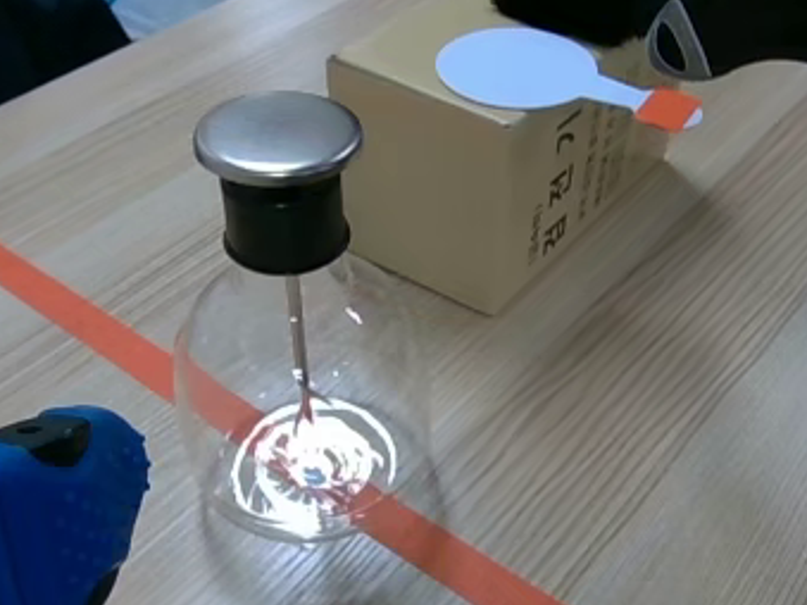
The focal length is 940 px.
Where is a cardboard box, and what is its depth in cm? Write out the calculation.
Position in the image: (470, 198)
Edges: (410, 12), (549, 266)
Apparent size = √((549 - 410)² + (266 - 12)²) = 290 px
True size ≈ 13.5 cm
Distance = focal length · true size / apparent size = 940 · 13.5 / 290 = 43.8 cm
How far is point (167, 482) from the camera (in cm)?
37.8
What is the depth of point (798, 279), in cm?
46.7
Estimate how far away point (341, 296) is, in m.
0.31
